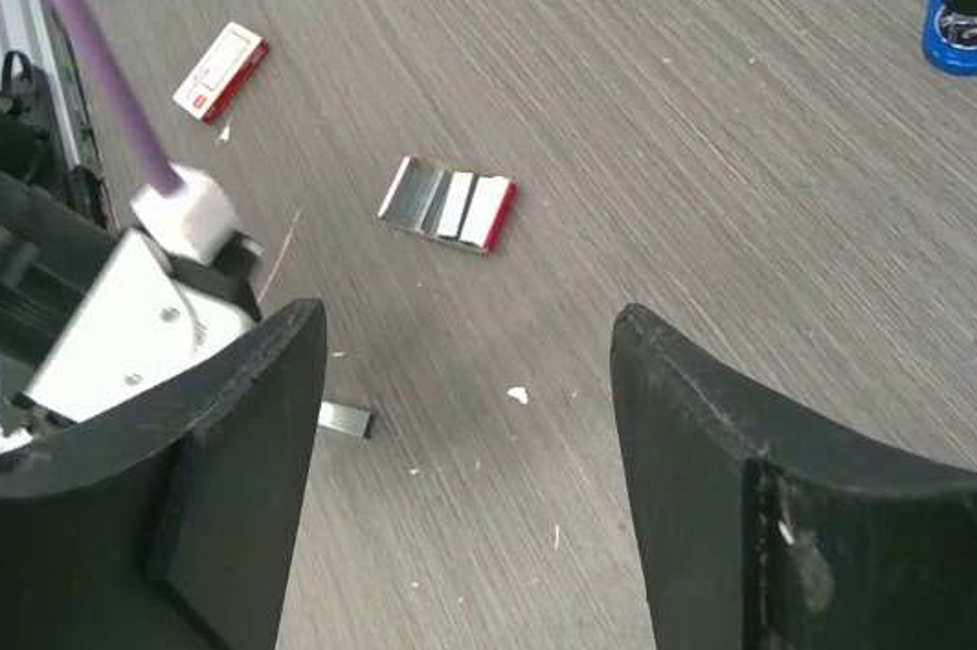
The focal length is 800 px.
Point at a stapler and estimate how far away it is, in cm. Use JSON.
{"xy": [972, 30], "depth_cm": 33.0}
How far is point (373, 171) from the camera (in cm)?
46.0
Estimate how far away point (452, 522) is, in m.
0.360
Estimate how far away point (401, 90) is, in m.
0.476
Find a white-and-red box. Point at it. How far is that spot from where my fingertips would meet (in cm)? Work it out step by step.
Where the fingertips would meet: pixel (462, 319), depth ≈ 14.9 cm
White-and-red box: pixel (221, 74), depth ≈ 53.2 cm
Ahead = object depth − fingertip depth = 53.2 − 14.9 = 38.3 cm
Right of the fingertips ≈ -17.0 cm
Down from the fingertips ≈ -11.8 cm
Total distance = √(ahead² + right² + down²) = √(38.3² + (-17.0)² + (-11.8)²) = 43.5 cm
